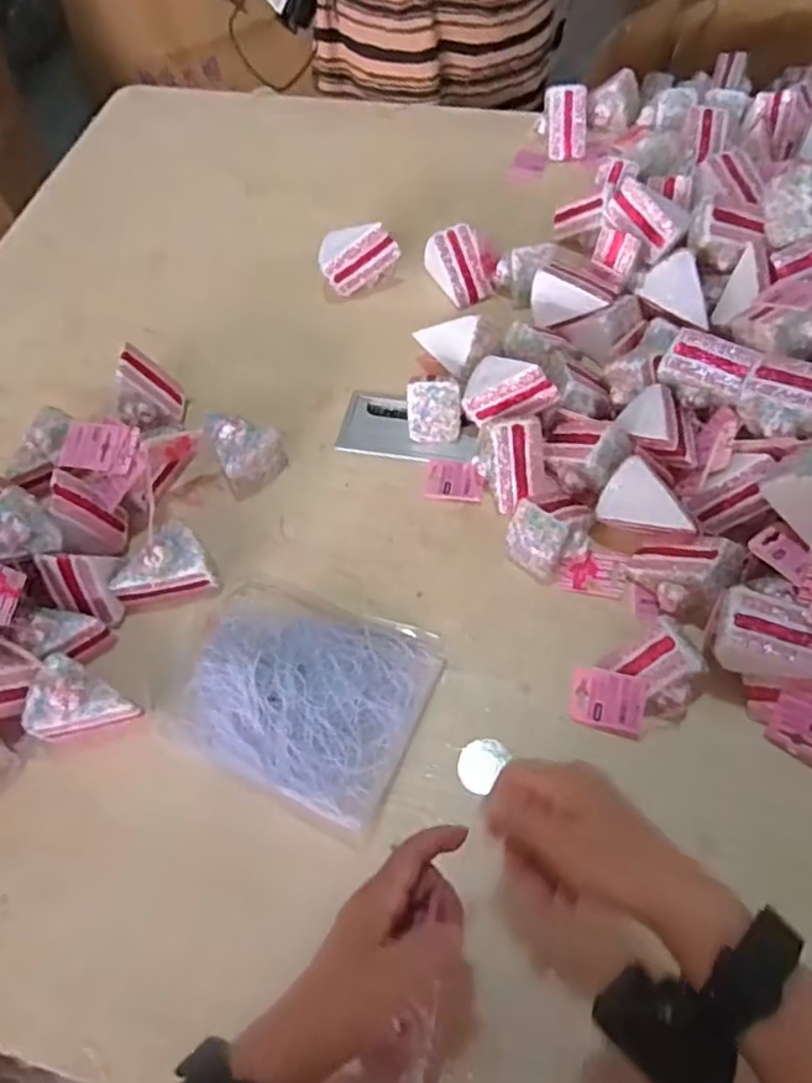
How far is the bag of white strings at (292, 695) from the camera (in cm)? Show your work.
Opposite edges: (197, 649), (410, 744)
True size ~ 20.0 cm
Apparent size = sqrt((410 - 197)**2 + (744 - 649)**2) = 233 px
Focal length ~ 720 px
Distance from the camera = focal length * true size / apparent size = 720 * 20.0 / 233 = 61.8 cm
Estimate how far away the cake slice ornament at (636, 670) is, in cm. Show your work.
Opposite edges: (575, 722), (700, 648)
True size ~ 12.0 cm
Apparent size = sqrt((700 - 575)**2 + (722 - 648)**2) = 145 px
Distance from the camera = focal length * true size / apparent size = 720 * 12.0 / 145 = 59.6 cm
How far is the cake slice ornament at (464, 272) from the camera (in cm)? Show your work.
Opposite edges: (435, 232), (486, 298)
True size ~ 10.0 cm
Apparent size = sqrt((486 - 435)**2 + (298 - 232)**2) = 83 px
Distance from the camera = focal length * true size / apparent size = 720 * 10.0 / 83 = 86.7 cm
